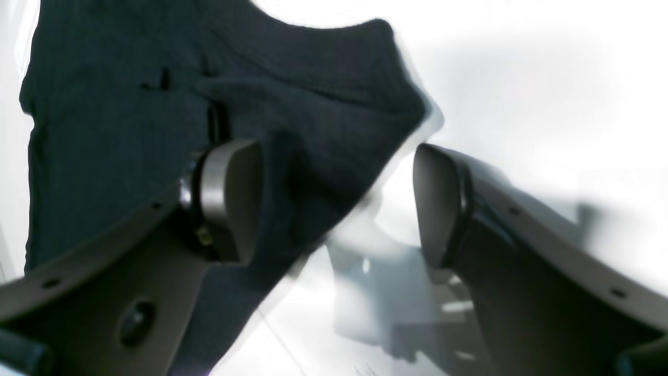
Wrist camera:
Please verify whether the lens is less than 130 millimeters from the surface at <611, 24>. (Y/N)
Y
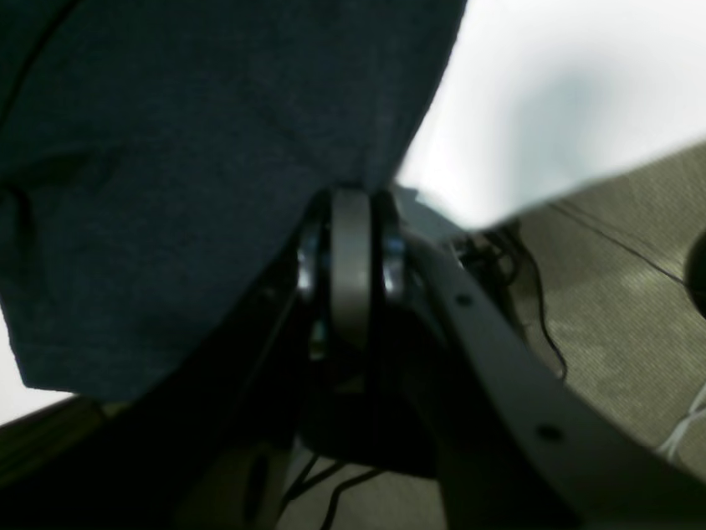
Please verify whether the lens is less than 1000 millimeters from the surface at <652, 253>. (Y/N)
Y
